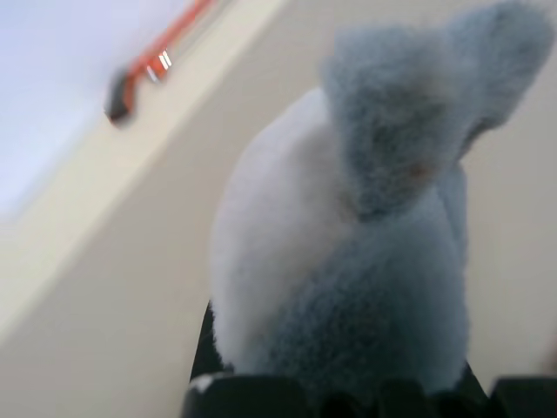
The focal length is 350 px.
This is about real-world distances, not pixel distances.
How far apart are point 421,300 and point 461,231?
0.036 metres

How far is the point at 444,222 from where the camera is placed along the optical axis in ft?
0.230

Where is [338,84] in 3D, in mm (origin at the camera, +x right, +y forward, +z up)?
(10, 57, 21)

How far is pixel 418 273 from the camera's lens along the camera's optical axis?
6.8 cm

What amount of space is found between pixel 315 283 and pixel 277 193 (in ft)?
0.070

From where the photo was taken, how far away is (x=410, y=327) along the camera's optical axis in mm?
68

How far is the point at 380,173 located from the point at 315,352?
0.124ft

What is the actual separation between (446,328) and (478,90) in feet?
0.150

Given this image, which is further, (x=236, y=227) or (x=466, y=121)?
(x=236, y=227)

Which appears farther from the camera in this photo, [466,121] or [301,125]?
[301,125]

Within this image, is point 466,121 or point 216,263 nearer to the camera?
point 466,121

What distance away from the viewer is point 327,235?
0.229ft

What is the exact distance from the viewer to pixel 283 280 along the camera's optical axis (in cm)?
7.2

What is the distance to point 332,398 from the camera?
5.3 cm

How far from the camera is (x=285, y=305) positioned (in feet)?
0.234

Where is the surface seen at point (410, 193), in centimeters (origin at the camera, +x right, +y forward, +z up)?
(2.4, 6.3, 0.3)

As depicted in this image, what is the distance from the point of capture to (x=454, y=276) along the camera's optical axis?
0.071 metres

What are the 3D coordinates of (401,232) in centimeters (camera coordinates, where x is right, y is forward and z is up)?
(2.4, 6.7, -0.4)

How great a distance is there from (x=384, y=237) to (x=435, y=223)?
0.43 inches

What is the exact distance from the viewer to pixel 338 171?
2.65 inches
